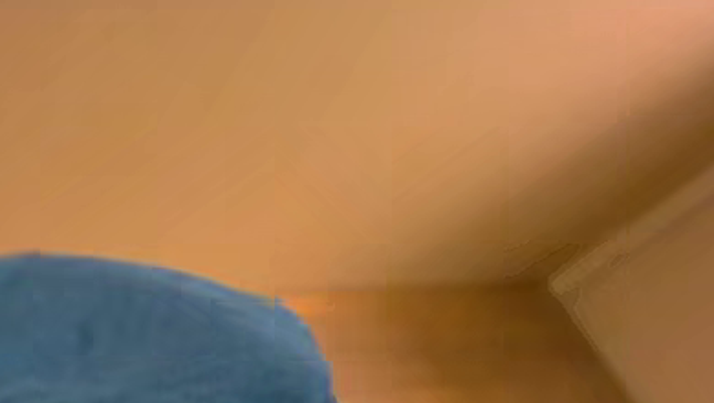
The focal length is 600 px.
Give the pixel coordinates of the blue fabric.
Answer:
[94,370]

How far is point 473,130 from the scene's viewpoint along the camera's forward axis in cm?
56.7

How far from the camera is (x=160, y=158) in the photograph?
421 millimetres

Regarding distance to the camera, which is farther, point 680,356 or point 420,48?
point 680,356

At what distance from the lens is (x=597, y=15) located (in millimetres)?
517

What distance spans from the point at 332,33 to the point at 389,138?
0.440 feet

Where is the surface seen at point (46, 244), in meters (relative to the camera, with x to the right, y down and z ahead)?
(-0.240, 0.033, 0.432)

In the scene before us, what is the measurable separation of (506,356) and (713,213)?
0.305 metres

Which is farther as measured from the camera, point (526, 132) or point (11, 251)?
point (526, 132)

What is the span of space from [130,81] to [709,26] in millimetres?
524

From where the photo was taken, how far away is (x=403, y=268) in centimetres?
71.7

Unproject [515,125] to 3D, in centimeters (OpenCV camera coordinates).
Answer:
(14.7, -7.2, 59.1)

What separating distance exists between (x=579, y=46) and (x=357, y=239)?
0.267 meters

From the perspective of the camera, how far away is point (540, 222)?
2.562 feet

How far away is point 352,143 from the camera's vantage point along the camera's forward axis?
504mm

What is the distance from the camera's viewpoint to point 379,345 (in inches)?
25.98

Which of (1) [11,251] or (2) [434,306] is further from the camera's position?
(2) [434,306]

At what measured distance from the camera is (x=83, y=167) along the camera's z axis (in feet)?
1.297
